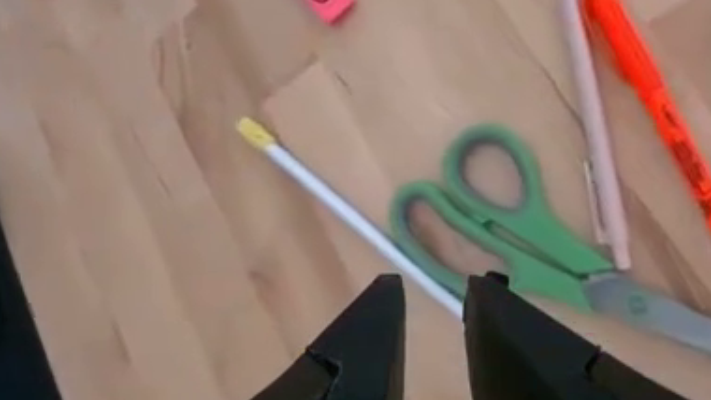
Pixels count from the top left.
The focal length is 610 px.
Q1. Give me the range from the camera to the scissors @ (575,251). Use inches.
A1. 10.3 inches

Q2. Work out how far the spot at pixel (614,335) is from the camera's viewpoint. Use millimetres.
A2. 257 millimetres

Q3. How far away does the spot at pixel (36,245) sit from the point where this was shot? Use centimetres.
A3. 39.5 centimetres

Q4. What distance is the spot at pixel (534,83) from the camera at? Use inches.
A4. 11.1 inches

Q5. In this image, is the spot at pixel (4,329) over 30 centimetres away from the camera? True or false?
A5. true

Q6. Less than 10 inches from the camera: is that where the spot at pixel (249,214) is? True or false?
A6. false

